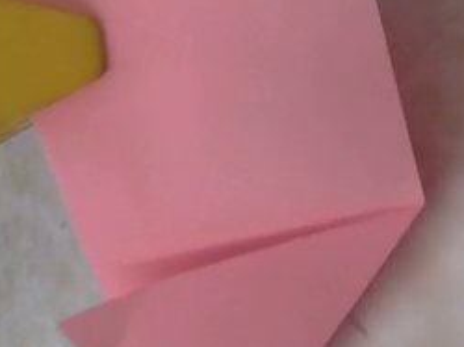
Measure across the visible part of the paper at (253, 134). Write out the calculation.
Actual span ~ 8.6 cm
Opposite edges: (57, 182), (398, 99)
Span in the image = sqrt((398 - 57)**2 + (182 - 99)**2) = 351 px
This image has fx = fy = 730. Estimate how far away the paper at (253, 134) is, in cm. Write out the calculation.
Depth = focal length * actual span / span in the image = 730 * 8.6 / 351 = 17.9 cm
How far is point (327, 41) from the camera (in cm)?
15.9
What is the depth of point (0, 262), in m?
0.380
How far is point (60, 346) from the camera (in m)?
0.321
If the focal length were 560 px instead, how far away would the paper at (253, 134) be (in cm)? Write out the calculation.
Depth = focal length * actual span / span in the image = 560 * 8.6 / 351 = 13.7 cm
